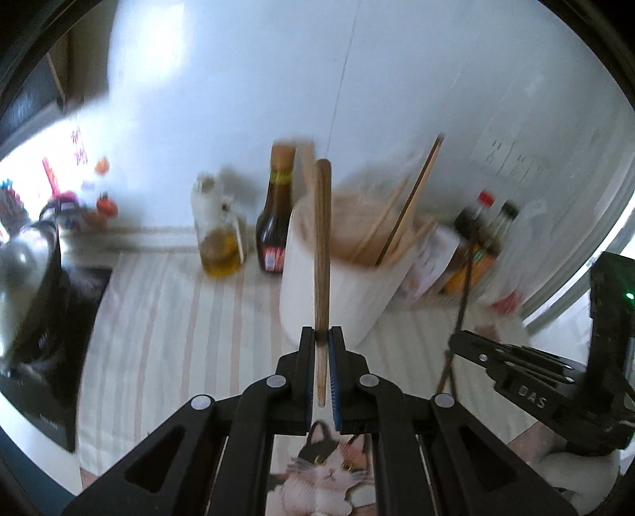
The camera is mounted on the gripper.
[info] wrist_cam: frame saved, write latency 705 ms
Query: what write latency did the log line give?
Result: 705 ms
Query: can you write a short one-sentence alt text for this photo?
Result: a black gripper holds a wooden chopstick in front of a pale utensil holder on a kitchen counter.
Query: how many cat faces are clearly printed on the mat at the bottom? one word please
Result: one
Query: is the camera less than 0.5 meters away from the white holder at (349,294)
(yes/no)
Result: yes
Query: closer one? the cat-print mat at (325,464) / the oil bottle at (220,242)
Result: the cat-print mat
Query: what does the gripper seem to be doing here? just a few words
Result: moving chopsticks at a utensil holder
